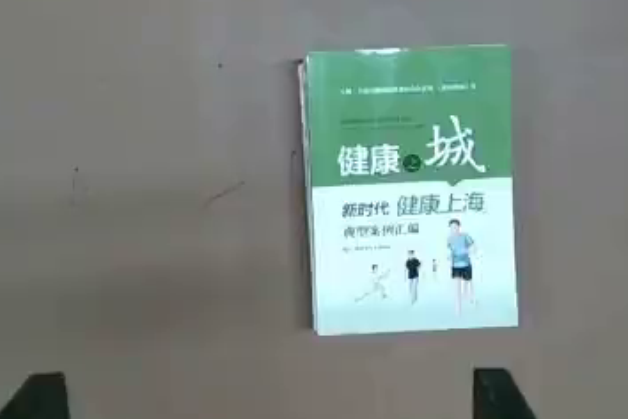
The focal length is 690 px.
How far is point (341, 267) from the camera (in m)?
0.58
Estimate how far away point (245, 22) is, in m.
0.61
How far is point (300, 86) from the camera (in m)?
0.61
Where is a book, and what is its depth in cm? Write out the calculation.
Position in the image: (408, 128)
Edge pixels: (403, 48), (416, 330)
Span in pixels = √((416 - 403)² + (330 - 48)²) = 282 px
True span ≈ 23.7 cm
Distance from the camera = focal length × true span / span in pixels = 690 × 23.7 / 282 = 58.0 cm
